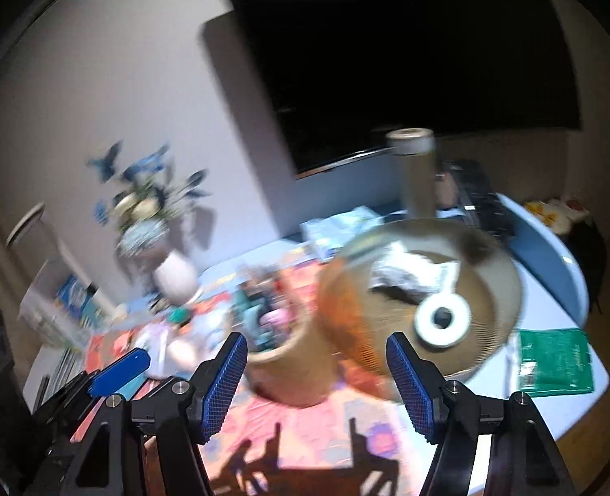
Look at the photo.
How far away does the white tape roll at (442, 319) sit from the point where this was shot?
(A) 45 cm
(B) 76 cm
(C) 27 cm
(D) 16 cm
C
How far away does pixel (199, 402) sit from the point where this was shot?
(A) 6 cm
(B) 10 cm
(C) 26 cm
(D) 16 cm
A
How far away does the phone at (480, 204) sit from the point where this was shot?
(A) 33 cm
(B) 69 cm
A
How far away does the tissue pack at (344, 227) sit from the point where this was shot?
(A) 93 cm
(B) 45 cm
B
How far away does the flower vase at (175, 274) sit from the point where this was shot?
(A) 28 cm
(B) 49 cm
B
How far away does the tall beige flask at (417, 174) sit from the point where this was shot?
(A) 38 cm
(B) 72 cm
A
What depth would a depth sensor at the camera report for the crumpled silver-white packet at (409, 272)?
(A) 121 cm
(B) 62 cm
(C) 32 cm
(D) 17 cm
C
